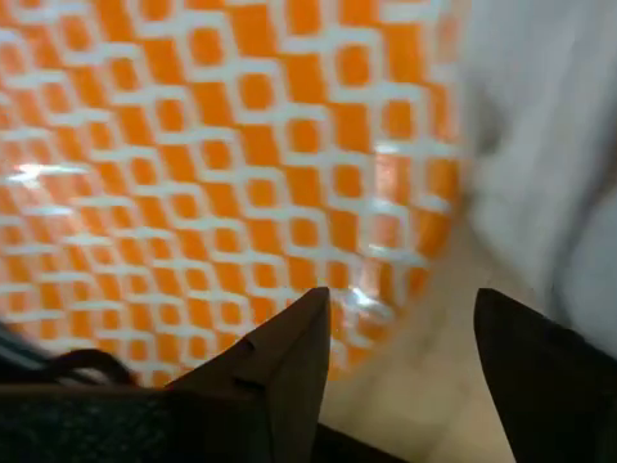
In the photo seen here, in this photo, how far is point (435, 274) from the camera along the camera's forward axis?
124 millimetres

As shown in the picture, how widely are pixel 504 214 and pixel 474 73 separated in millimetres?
37

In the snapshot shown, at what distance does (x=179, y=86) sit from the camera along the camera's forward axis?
12.5cm

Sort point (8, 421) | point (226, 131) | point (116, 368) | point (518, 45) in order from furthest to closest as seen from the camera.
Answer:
point (116, 368) → point (226, 131) → point (518, 45) → point (8, 421)

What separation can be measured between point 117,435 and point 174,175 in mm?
114

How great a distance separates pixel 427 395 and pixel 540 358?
0.299ft

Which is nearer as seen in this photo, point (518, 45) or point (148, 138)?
point (518, 45)

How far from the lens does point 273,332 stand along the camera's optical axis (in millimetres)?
79

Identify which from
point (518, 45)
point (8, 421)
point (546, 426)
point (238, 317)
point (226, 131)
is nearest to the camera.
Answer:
point (8, 421)

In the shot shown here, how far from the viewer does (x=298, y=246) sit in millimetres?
137

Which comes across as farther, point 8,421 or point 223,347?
point 223,347

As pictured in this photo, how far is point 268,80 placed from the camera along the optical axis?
4.46 inches

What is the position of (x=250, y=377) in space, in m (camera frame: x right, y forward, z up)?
(-0.008, 0.062, -0.022)

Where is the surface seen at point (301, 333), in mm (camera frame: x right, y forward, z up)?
(-1, 77, -19)

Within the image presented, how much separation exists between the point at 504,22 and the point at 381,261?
7.2 cm

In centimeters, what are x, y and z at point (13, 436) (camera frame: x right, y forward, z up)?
(-2.6, 4.0, -1.8)

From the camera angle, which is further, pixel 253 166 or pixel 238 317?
pixel 238 317

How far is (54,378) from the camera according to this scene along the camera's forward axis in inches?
7.85

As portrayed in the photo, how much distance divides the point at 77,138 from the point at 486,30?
0.134 metres

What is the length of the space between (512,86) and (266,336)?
77mm

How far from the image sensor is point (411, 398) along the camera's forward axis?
0.153 m

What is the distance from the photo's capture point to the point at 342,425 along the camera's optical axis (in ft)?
0.576

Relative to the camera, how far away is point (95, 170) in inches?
6.07
